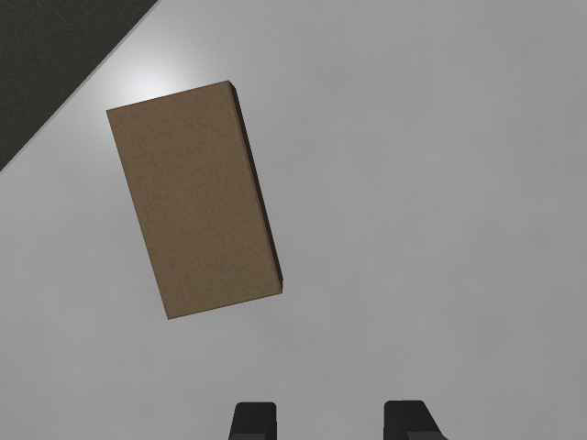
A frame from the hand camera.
Estimate the distance that separates point [348, 220] and point [321, 318]. Give it in centimeters.
=> roughly 4.3 centimetres
Measure the box located at [197, 199] to point [386, 65], straight line. Give it in centimeters.
=> roughly 8.9 centimetres
Tell me the distance between point [178, 383] and point [433, 414]. Give it in centimeters.
=> roughly 11.2 centimetres
So how far away from us is the box located at [197, 199] in this picture in centimeters?
=> roughly 15.6 centimetres
Point [178, 383] — depth in centimeters?
=> roughly 18.9 centimetres
Point [321, 318]: less than 8.1 centimetres from camera?
=> no
Please report the distance between the lens and point [433, 414]. Give it in centimeters.
=> roughly 19.2 centimetres
